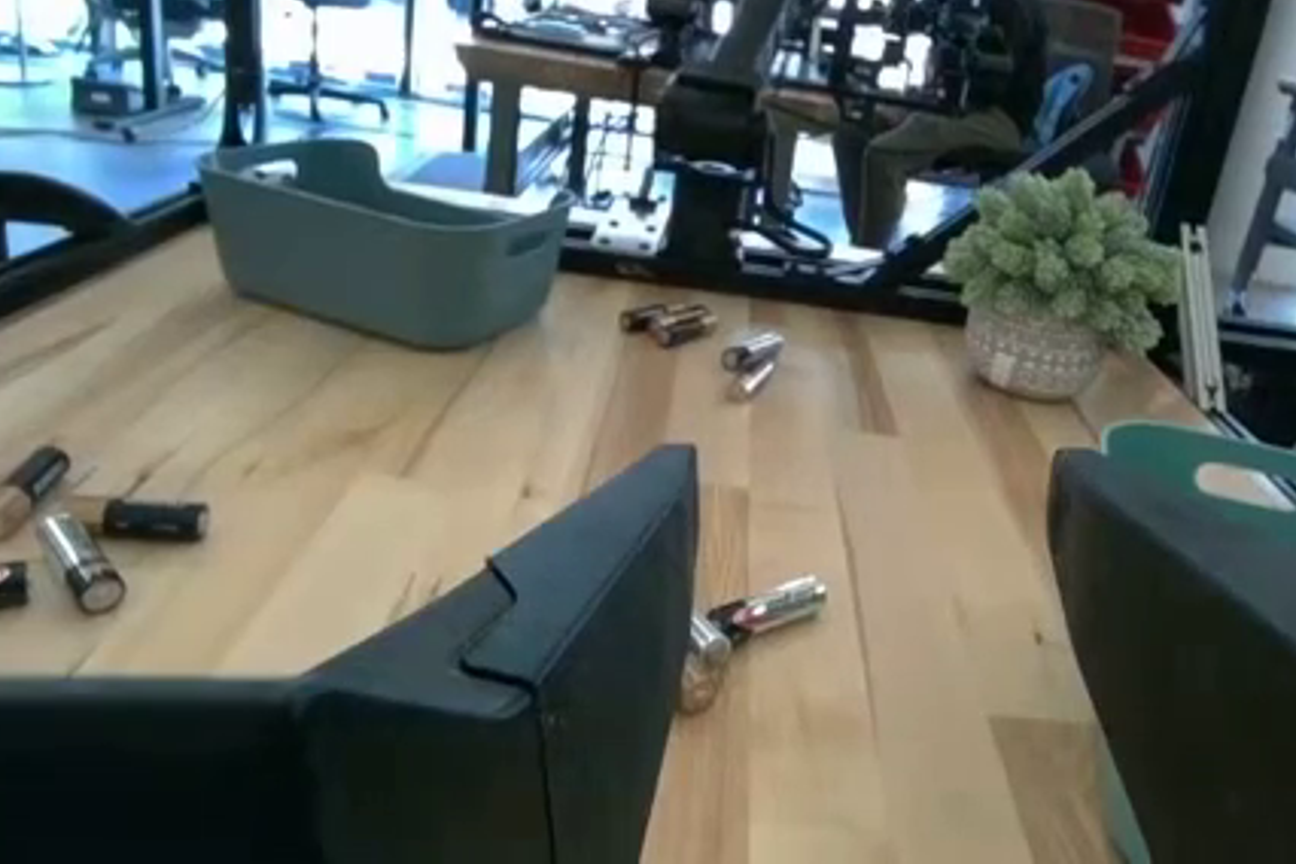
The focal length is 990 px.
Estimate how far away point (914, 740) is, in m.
0.306
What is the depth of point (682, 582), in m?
0.094
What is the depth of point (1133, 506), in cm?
8.7
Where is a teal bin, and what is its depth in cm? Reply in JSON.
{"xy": [415, 269], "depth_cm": 48.5}
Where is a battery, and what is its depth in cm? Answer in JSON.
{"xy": [71, 549], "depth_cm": 31.3}
